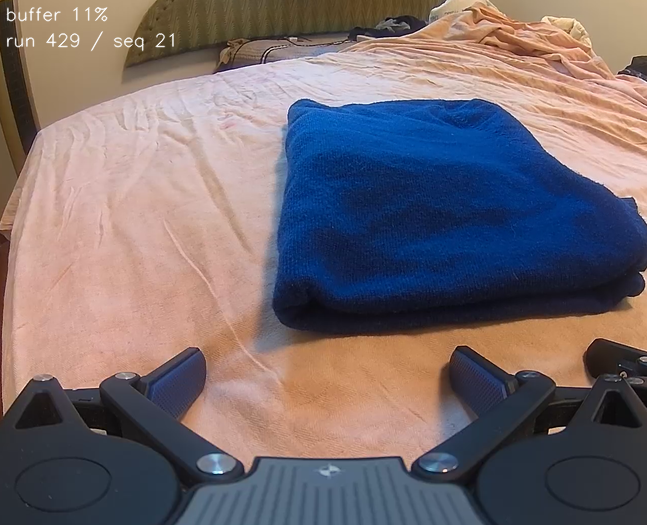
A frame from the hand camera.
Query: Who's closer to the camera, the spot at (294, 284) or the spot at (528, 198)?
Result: The spot at (294, 284)
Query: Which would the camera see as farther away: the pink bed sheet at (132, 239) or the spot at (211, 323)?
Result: The pink bed sheet at (132, 239)
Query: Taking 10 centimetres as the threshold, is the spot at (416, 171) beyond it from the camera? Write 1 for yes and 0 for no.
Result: 1
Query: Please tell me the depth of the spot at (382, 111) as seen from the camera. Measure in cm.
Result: 32.5 centimetres
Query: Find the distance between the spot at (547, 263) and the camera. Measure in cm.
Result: 15.2 centimetres
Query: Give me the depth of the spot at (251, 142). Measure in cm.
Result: 31.6 centimetres
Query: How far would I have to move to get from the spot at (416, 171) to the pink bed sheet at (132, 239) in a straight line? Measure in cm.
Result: 16.5 centimetres
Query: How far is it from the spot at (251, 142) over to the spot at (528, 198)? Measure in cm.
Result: 22.9 centimetres
